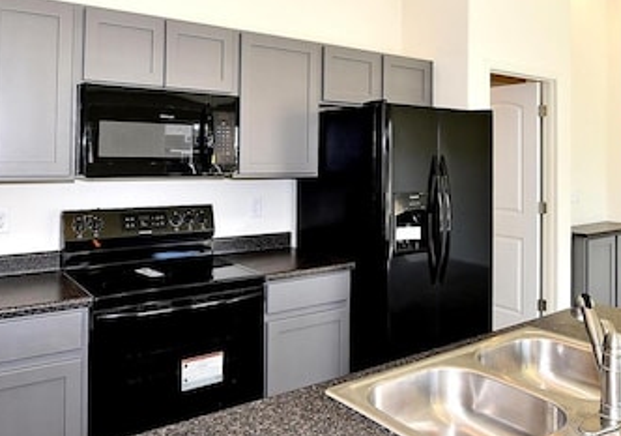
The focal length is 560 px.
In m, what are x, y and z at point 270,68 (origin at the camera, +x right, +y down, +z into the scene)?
(-0.21, -0.81, 2.93)

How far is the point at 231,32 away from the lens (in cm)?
279

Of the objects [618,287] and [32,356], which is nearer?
[32,356]

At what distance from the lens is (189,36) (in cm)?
269

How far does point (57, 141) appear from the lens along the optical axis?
2.44 meters

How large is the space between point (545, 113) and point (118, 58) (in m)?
2.95

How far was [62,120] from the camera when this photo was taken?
243cm

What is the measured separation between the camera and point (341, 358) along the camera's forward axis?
2.95m

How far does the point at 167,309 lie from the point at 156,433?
127cm

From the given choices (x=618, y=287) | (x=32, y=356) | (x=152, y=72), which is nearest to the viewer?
(x=32, y=356)

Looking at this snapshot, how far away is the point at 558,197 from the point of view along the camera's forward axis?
3957mm

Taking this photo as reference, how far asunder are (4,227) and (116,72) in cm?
87

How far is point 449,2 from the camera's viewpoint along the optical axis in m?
3.41

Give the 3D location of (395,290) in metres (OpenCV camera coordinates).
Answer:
(0.44, 0.36, 2.82)

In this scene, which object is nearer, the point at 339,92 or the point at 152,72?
the point at 152,72

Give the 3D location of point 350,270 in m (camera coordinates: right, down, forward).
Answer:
(0.22, 0.26, 2.93)

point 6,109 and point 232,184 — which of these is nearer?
point 6,109

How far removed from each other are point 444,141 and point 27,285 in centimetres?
206

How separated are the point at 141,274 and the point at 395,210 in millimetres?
1236

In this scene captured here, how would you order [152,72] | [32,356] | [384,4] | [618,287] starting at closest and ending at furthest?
[32,356]
[152,72]
[384,4]
[618,287]

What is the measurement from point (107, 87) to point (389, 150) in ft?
4.39

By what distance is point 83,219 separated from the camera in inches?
107

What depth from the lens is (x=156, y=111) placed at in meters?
2.60
